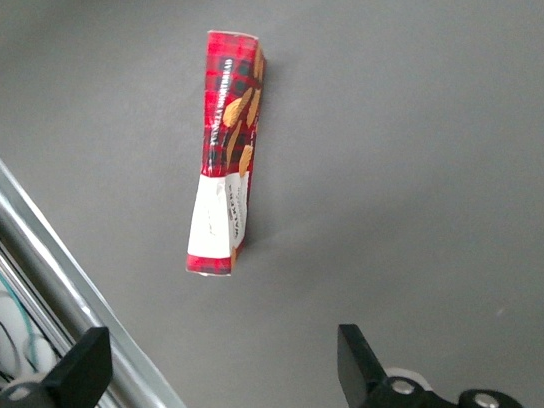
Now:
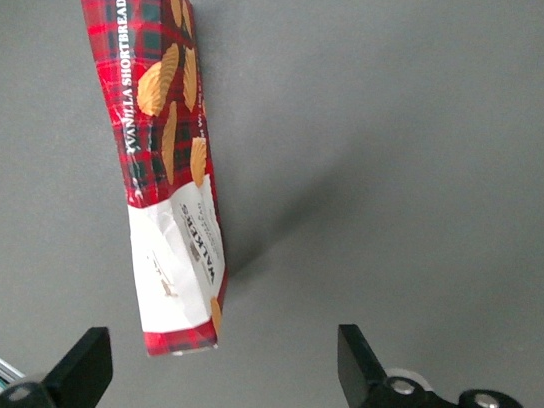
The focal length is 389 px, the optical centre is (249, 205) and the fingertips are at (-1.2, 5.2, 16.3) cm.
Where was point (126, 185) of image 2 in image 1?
[203, 162]
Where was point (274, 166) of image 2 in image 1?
[294, 176]
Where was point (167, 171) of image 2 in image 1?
[227, 160]
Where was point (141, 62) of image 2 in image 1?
[231, 96]
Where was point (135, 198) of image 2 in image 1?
[207, 171]
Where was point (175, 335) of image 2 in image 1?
[206, 260]
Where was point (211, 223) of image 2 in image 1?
[242, 203]
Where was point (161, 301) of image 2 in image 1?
[206, 234]
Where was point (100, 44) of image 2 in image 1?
[211, 81]
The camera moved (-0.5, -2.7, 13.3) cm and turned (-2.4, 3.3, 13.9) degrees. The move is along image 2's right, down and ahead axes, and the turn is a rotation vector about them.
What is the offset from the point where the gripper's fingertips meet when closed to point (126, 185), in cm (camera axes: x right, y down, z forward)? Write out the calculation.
Match in image 1: (203, 162)
Lens distortion: small
Without the rotation = (203, 162) rotated by (2.4, -3.3, -13.9) degrees = (169, 160)
Parallax in x = 169 - 126 = 43 px
Pixels from centre = 169 - 249 = -80 px
Depth = (focal length * move right - pixels from centre * move ahead) / parallax = (389 * (-0.5) - (-80) * 13.3) / 43 = (-194.5 - (-1064)) / 43 = 869.5 / 43 = 20.2 cm
Right of the camera = (x - centre x) * depth / focal length = (126 - 249) * 20.2 / 389 = -6.4 cm
Down from the camera = (y - centre y) * depth / focal length = (185 - 205) * 20.2 / 389 = -1.0 cm
Offset = (right, down, depth) - fingertips = (-6.4, -1.0, 20.2) - (-1.2, 5.2, 16.3) = (-5.2, -6.2, 3.9) cm
Would closing now pinch that exact spot? no
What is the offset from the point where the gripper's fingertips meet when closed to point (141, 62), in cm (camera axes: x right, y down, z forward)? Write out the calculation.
Match in image 1: (231, 96)
Lens distortion: small
Without the rotation = (231, 96) rotated by (2.4, -3.3, -13.9) degrees = (180, 88)
Parallax in x = 180 - 141 = 39 px
Pixels from centre = 180 - 249 = -69 px
Depth = (focal length * move right - pixels from centre * move ahead) / parallax = (389 * (-0.5) - (-69) * 13.3) / 39 = (-194.5 - (-917.7)) / 39 = 723.2 / 39 = 18.5 cm
Right of the camera = (x - centre x) * depth / focal length = (141 - 249) * 18.5 / 389 = -5.1 cm
Down from the camera = (y - centre y) * depth / focal length = (62 - 205) * 18.5 / 389 = -6.8 cm
Offset = (right, down, depth) - fingertips = (-5.1, -6.8, 18.5) - (-1.2, 5.2, 16.3) = (-3.9, -12.0, 2.2) cm
Would closing now pinch that exact spot? no
